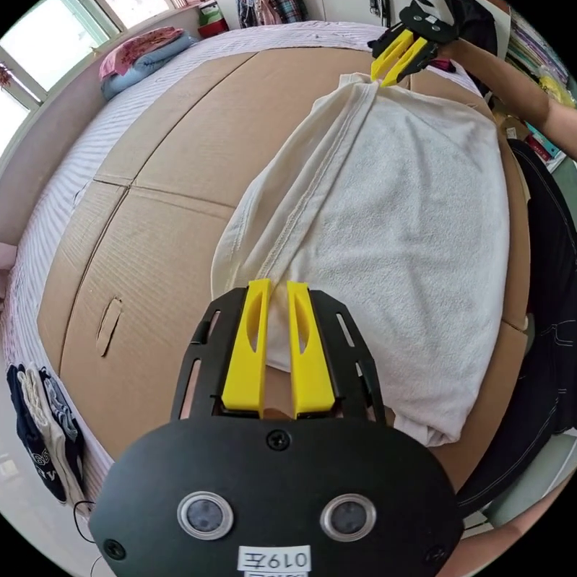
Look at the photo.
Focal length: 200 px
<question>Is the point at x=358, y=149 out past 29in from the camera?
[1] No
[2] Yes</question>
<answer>[1] No</answer>
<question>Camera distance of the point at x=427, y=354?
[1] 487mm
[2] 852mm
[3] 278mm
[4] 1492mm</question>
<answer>[3] 278mm</answer>
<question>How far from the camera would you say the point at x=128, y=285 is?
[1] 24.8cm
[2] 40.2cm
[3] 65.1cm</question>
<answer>[2] 40.2cm</answer>
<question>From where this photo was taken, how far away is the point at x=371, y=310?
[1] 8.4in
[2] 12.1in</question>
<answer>[2] 12.1in</answer>
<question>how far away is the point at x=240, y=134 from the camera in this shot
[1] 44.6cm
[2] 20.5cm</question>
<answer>[1] 44.6cm</answer>
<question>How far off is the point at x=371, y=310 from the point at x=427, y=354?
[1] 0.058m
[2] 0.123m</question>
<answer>[2] 0.123m</answer>
